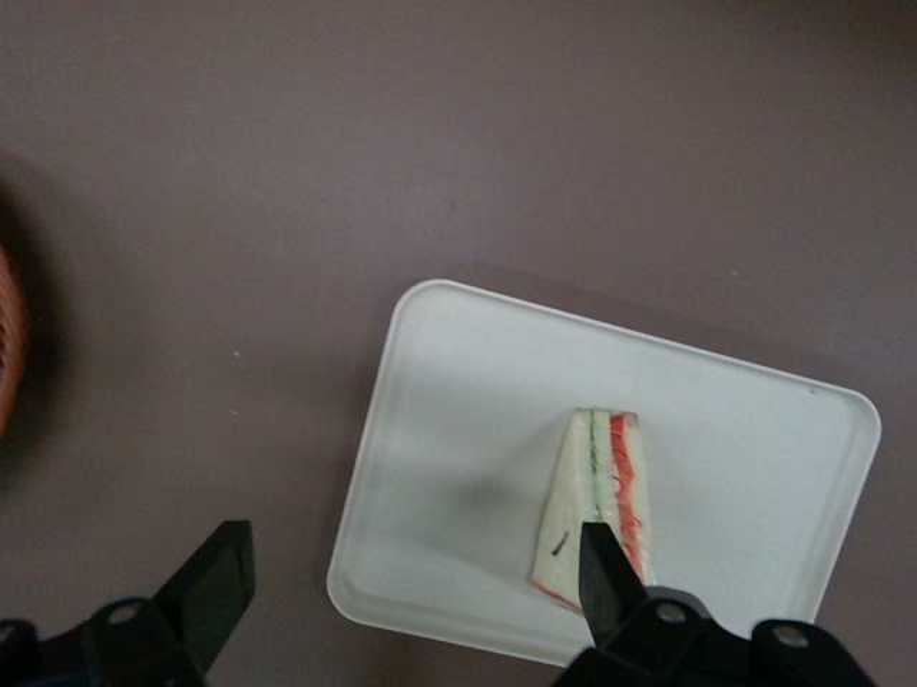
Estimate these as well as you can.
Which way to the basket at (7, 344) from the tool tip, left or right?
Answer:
Left
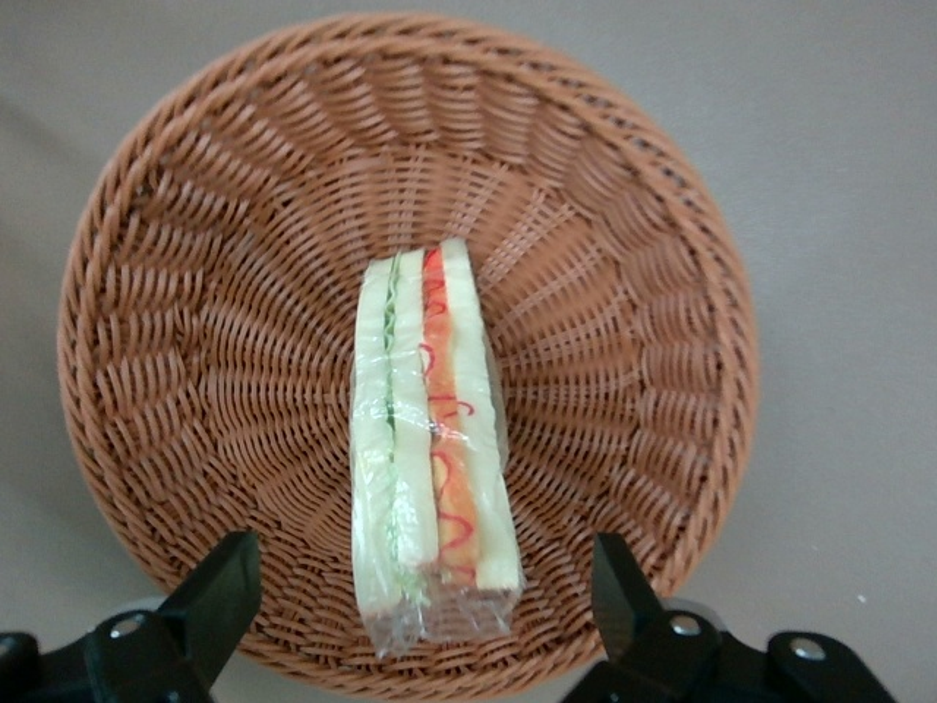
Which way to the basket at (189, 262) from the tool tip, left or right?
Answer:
Left
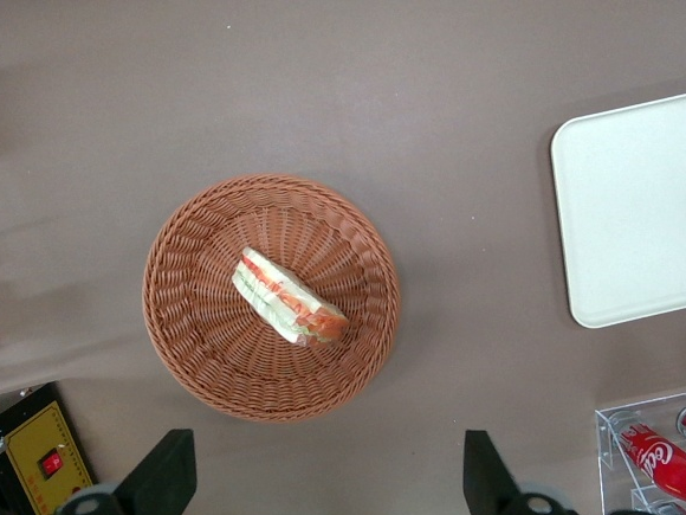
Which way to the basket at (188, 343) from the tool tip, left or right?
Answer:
Left
